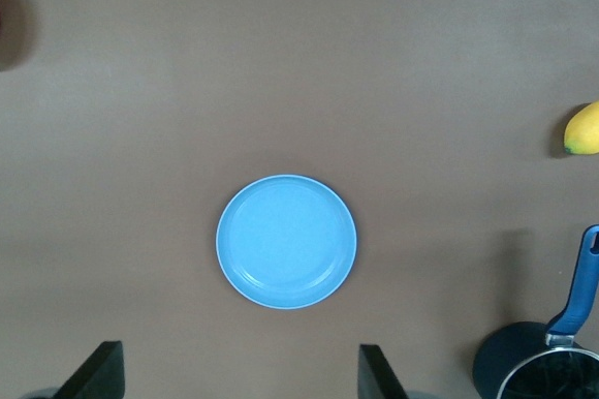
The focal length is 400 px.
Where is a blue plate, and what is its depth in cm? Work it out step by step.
Location: (285, 238)
Endpoints: (217, 241), (356, 241)
Apparent span = 356 - 217 = 139 px
True span ≈ 19.7 cm
Distance from the camera = focal length * true span / apparent span = 400 * 19.7 / 139 = 56.7 cm
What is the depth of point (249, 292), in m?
0.59
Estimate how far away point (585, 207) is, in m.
0.56
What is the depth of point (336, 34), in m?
0.53
